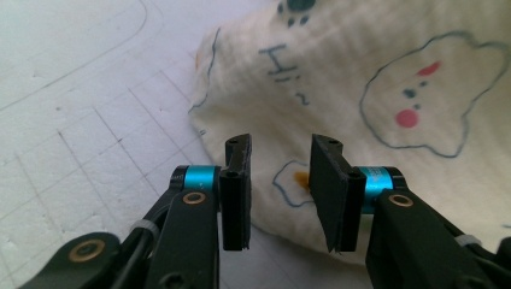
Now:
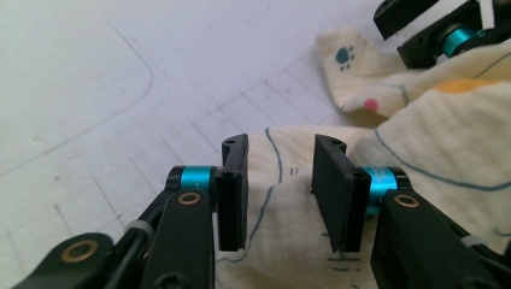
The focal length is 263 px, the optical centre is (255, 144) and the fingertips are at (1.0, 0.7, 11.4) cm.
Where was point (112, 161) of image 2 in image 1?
[110, 92]
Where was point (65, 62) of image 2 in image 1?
[59, 2]
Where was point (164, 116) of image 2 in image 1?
[160, 48]
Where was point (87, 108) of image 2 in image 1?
[83, 45]
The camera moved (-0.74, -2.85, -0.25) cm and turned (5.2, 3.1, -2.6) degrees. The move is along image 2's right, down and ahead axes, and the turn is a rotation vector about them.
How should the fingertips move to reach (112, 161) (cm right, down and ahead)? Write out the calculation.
Same point in image 1: (110, 92)
Lens distortion: small
Corrected for the turn = (110, 92) rotated by (-5.2, -3.1, 2.6) degrees = (95, 108)
Shift in y = 108 - 161 = -53 px
Pixels from centre = 108 - 144 = -36 px
Depth = (focal length × move down - pixels from centre × move ahead) / shift = (263 × (-2.85) - (-36) × (-0.25)) / (-53) = (-749.55 - 9) / (-53) = -758.55 / (-53) = 14.3 cm
Right of the camera = (x - centre x) × depth / focal length = (112 - 255) × 14.3 / 263 = -7.8 cm
Down from the camera = (y - centre y) × depth / focal length = (161 - 144) × 14.3 / 263 = 0.9 cm
Offset = (right, down, depth) - fingertips = (-7.8, 0.9, 14.3) - (1.0, 0.7, 11.4) = (-8.8, 0.2, 2.9) cm
Between the fingers? no
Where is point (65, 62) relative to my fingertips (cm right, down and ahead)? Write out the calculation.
Same point in image 1: (59, 2)
Lens distortion: small
Corrected for the turn = (59, 2) rotated by (-5.2, -3.1, 2.6) degrees = (52, 18)
Shift in y = 18 - 62 = -44 px
Pixels from centre = 18 - 144 = -126 px
Depth = (focal length × move down - pixels from centre × move ahead) / shift = (263 × (-2.85) - (-126) × (-0.25)) / (-44) = (-749.55 - 31.5) / (-44) = -781.05 / (-44) = 17.8 cm
Right of the camera ≈ -13.0 cm
Down from the camera ≈ -5.7 cm
Offset = (right, down, depth) - fingertips = (-13.0, -5.7, 17.8) - (1.0, 0.7, 11.4) = (-14.0, -6.4, 6.4) cm
Between the fingers? no
